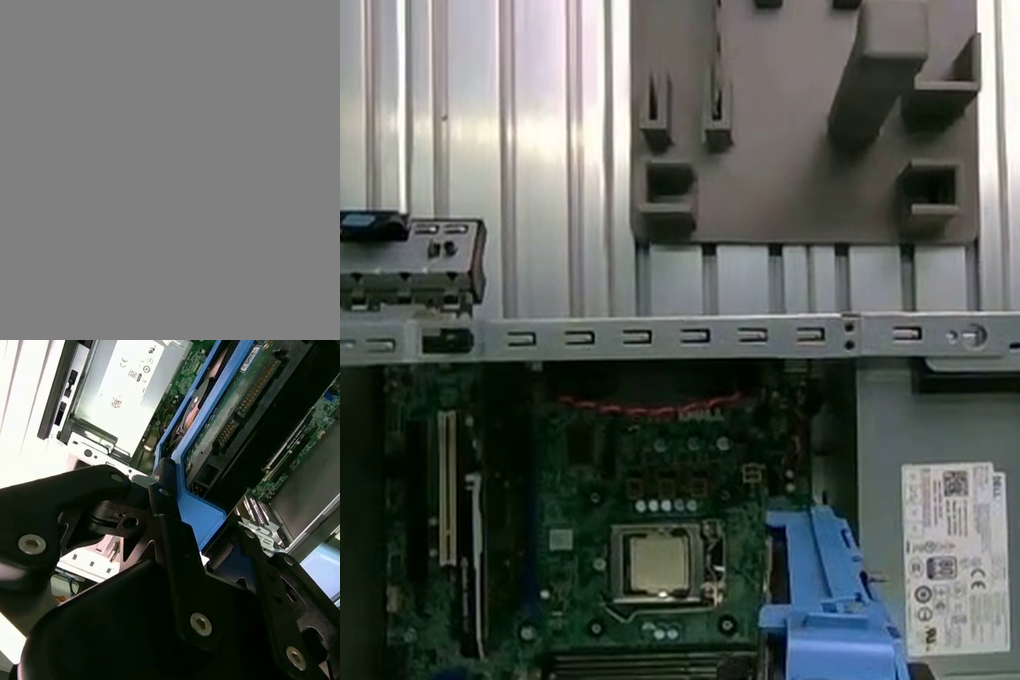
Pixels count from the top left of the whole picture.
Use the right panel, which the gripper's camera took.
<question>Who's farther from the camera here, the disk seen at (833, 633) or the spot at (912, 175)?
(A) the spot at (912, 175)
(B) the disk seen at (833, 633)</question>
<answer>A</answer>
<question>Say the depth of the spot at (432, 336).
(A) 15 cm
(B) 10 cm
(C) 32 cm
(D) 22 cm</question>
<answer>C</answer>
<question>Estimate how far from the lens the spot at (634, 375) is.
(A) 32 cm
(B) 61 cm</question>
<answer>A</answer>
<question>Depth-wise, which is further back, the spot at (392, 221) or the spot at (375, 141)?
(A) the spot at (392, 221)
(B) the spot at (375, 141)</question>
<answer>B</answer>
<question>Need the closer of the spot at (744, 632) and the spot at (698, 389) to the camera.
(A) the spot at (744, 632)
(B) the spot at (698, 389)</question>
<answer>B</answer>
<question>What's the spatial distance between the spot at (375, 141) and the disk seen at (833, 633)?
(A) 46 cm
(B) 72 cm</question>
<answer>A</answer>
